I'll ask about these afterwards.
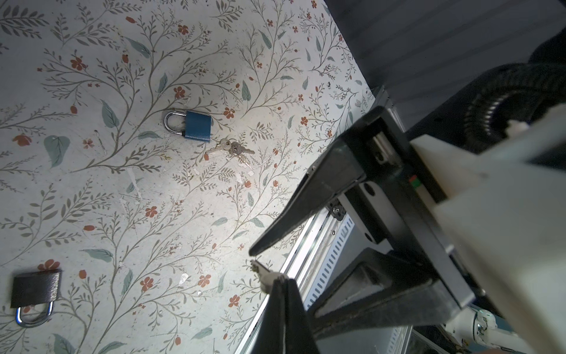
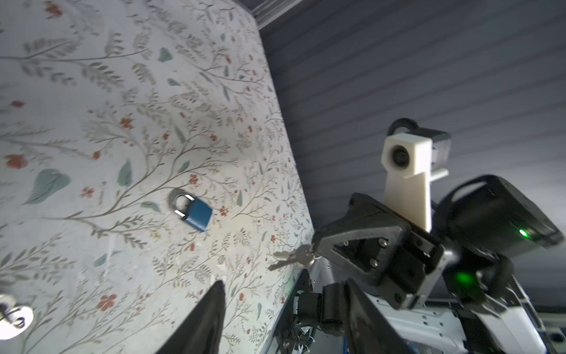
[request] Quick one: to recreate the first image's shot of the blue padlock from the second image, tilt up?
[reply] no
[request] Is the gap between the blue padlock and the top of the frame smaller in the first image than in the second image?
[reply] yes
